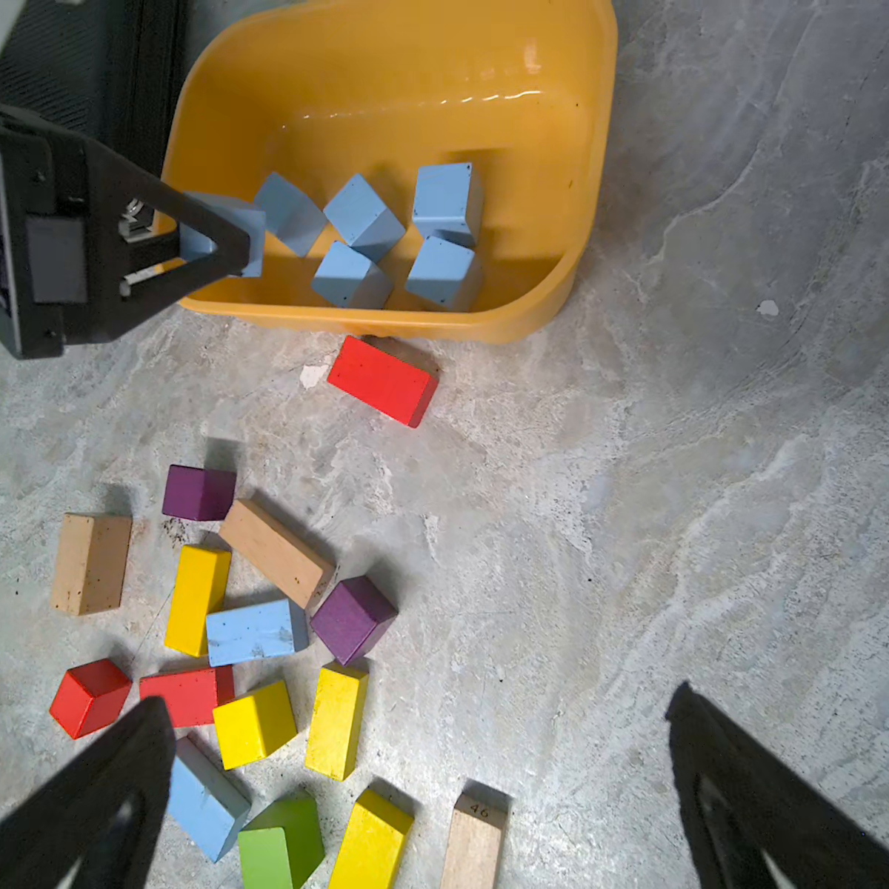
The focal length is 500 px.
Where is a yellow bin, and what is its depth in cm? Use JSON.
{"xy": [330, 90], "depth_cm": 32.4}
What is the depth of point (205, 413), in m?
0.342
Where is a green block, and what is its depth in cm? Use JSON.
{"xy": [280, 841], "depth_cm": 25.6}
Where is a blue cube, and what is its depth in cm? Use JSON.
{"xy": [448, 211], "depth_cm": 26.7}
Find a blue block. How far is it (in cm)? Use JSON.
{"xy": [369, 227], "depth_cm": 28.4}
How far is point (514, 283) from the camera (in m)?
0.279
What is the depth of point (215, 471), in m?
0.311
